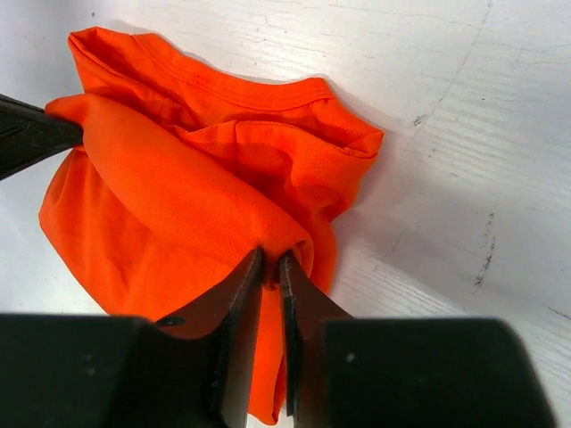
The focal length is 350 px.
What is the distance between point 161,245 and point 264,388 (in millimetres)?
105

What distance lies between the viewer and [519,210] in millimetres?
134

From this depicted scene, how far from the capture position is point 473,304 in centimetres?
15.0

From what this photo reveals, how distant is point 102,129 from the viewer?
0.208m

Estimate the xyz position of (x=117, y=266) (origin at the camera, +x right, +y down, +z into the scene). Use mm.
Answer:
(-113, 31, 233)

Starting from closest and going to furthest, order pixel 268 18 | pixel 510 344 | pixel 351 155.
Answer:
1. pixel 510 344
2. pixel 351 155
3. pixel 268 18

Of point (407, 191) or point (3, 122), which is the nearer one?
point (407, 191)

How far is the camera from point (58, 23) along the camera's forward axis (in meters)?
0.300

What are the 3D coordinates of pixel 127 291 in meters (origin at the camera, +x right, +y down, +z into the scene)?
(-0.106, 0.048, 0.232)

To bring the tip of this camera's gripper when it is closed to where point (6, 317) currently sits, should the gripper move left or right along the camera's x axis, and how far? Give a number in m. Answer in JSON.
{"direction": "left", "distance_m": 0.021}

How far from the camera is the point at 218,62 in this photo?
206mm

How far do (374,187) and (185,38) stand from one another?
15.3 cm

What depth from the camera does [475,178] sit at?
14.1cm

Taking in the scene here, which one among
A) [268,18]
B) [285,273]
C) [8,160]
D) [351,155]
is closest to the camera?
[285,273]

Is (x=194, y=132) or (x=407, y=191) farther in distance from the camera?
(x=194, y=132)

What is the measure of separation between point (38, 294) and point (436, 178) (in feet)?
1.667

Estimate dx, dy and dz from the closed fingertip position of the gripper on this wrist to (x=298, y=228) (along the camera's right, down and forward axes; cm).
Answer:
(1.2, -1.2, 0.6)

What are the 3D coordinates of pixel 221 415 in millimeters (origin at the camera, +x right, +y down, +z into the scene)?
(-13, 40, 71)

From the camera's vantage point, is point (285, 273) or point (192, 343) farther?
point (285, 273)

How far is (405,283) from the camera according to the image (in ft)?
0.546

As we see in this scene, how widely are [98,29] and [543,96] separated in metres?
0.262

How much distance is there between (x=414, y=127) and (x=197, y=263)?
0.138 metres

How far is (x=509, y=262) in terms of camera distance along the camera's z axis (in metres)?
0.139

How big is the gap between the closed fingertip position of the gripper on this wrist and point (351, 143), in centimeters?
6.4

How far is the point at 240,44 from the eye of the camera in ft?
0.639

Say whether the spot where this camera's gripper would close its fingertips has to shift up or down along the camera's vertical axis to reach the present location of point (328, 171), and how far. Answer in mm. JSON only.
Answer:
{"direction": "up", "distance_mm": 38}

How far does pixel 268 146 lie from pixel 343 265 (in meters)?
0.073
